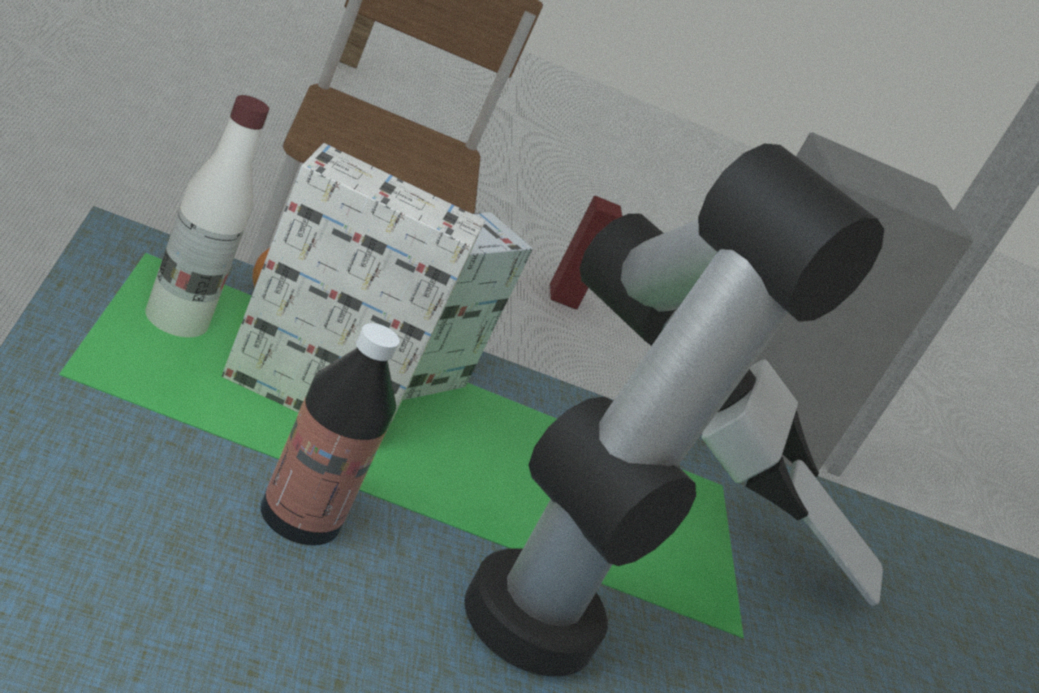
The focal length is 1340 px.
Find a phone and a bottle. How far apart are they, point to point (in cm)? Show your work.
Phone: pixel (838, 535), depth ≈ 131.5 cm
Bottle: pixel (209, 228), depth ≈ 118.3 cm
Offset across the image ≈ 65.6 cm
Depth offset = 131.5 - 118.3 = 13.2 cm
Straight-line distance = √(offset across the image² + depth offset²) = √(65.6² + 13.2²) = 66.9 cm
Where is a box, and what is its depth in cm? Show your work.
Location: (348, 276)
Opposite edges: (293, 409), (399, 179)
Size in pixels = √((399 - 293)² + (409 - 179)²) = 253 px
Physical size ≈ 23.3 cm
Distance from the camera = focal length · physical size / size in pixels = 1340 · 23.3 / 253 = 123.4 cm
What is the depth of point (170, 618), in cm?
95.1
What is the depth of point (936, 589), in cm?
144.0
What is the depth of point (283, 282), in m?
1.162
